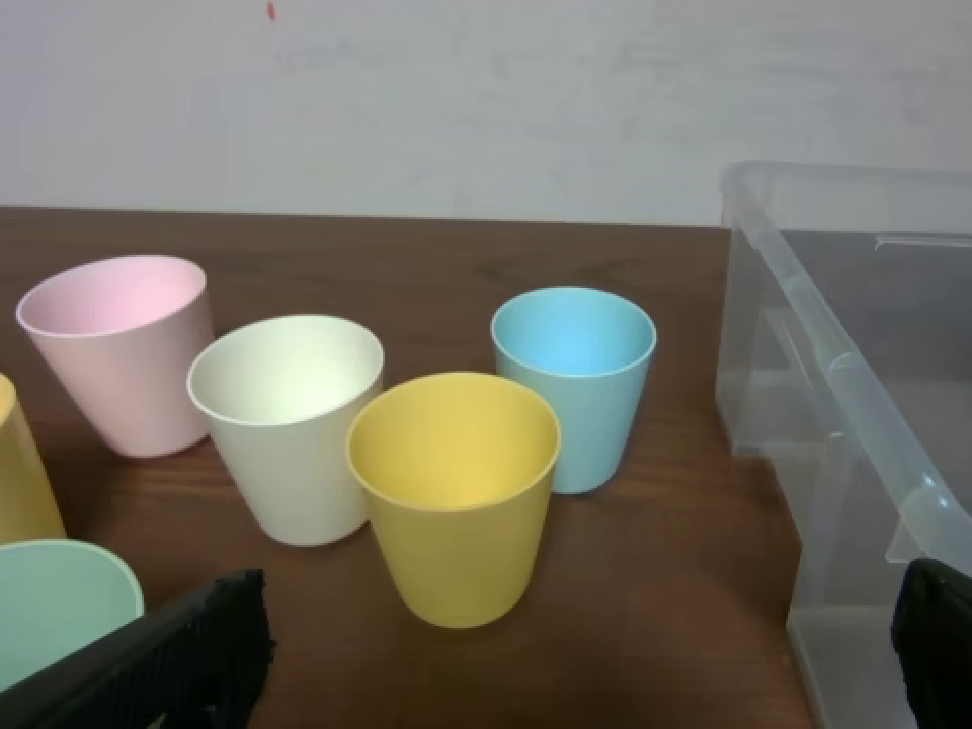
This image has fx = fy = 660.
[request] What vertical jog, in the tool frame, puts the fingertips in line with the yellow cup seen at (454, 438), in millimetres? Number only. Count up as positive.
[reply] -78
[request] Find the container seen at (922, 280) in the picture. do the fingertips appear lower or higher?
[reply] lower
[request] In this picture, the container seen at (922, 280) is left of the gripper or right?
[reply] right
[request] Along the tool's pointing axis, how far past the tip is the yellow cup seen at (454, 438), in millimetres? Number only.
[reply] 166
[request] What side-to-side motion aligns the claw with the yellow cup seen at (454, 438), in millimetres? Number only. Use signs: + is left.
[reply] 48
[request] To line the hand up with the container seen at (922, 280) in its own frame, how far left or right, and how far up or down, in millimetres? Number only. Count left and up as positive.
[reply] (-202, -49)
